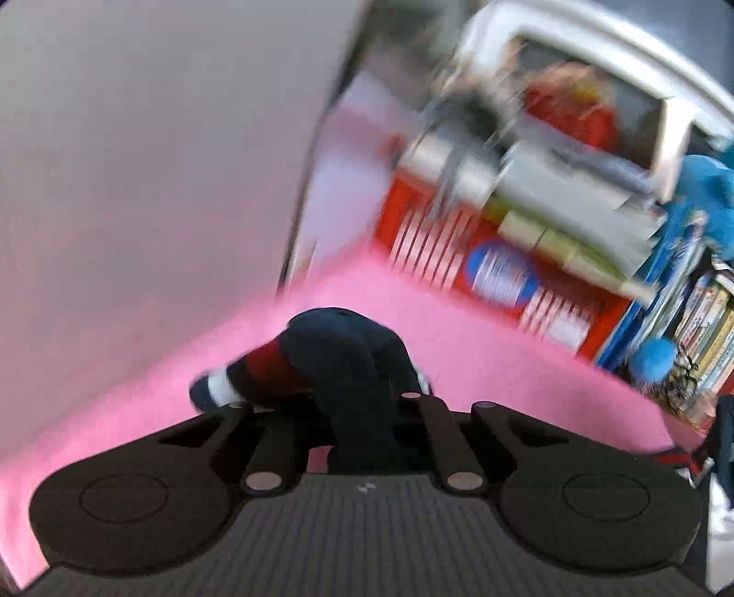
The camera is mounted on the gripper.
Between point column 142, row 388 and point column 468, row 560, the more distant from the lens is point column 142, row 388.
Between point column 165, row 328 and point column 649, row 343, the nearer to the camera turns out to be point column 165, row 328.
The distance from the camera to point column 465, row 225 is 0.422 m.
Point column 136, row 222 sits 0.146 m from the camera.
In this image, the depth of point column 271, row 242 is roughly 0.278 m.
